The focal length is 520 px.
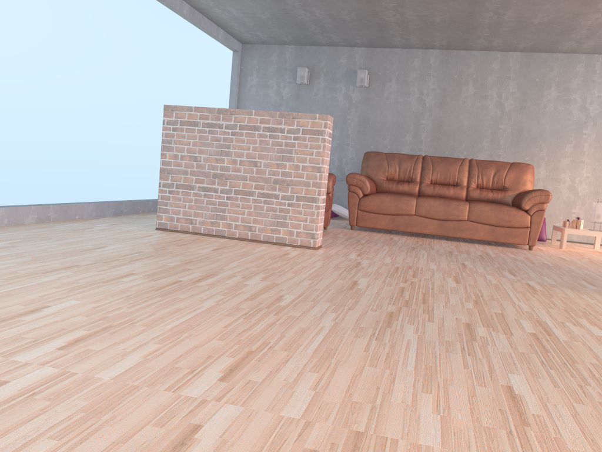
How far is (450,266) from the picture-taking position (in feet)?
12.8

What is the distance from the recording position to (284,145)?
4.13 m

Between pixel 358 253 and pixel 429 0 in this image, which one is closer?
pixel 358 253

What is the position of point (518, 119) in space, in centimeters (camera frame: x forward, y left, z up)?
(706, -295, 145)

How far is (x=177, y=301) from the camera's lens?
7.26 ft

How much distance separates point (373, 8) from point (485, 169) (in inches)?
90.2

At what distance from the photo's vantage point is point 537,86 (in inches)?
275

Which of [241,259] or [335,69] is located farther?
[335,69]

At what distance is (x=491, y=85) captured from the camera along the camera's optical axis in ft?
23.4

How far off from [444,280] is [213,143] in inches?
84.9

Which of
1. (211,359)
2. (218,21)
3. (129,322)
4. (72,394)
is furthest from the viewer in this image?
(218,21)

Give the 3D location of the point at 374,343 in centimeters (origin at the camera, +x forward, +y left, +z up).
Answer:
(188, -26, -42)

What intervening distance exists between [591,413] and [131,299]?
1.69 metres

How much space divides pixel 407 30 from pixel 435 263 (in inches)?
145

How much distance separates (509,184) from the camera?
20.3 feet

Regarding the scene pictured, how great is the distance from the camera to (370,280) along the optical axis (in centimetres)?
307

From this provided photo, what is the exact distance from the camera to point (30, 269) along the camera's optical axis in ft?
8.37

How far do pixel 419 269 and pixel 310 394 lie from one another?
2384 millimetres

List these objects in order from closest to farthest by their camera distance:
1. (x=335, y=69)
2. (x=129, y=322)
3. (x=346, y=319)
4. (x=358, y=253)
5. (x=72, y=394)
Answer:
(x=72, y=394)
(x=129, y=322)
(x=346, y=319)
(x=358, y=253)
(x=335, y=69)

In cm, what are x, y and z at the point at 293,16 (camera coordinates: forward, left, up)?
(633, 9, 254)

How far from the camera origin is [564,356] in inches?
75.9

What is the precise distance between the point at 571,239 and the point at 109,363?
22.8ft

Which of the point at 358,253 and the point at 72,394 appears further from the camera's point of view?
the point at 358,253
